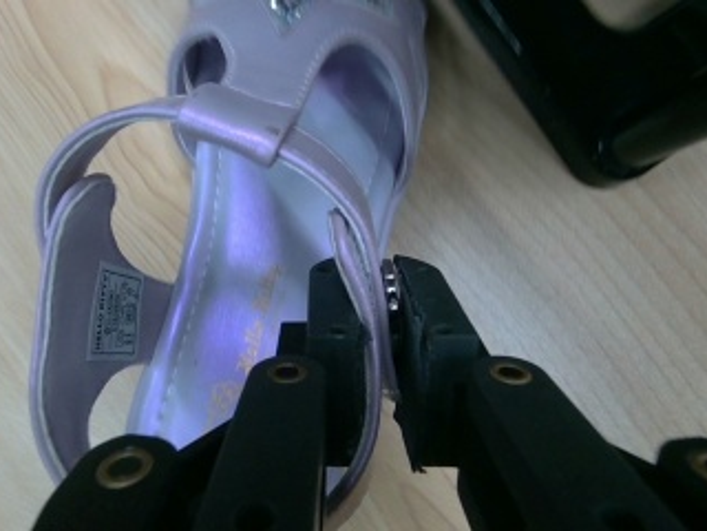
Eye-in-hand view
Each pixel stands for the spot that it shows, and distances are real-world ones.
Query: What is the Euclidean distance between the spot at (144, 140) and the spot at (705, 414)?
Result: 204mm
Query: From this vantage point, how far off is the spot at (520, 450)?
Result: 56mm
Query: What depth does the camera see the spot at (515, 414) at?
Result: 62mm
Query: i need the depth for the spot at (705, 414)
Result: 159mm
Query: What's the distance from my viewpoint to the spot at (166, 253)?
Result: 155mm
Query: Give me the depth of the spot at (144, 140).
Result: 156mm
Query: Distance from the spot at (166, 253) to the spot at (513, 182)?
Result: 116mm
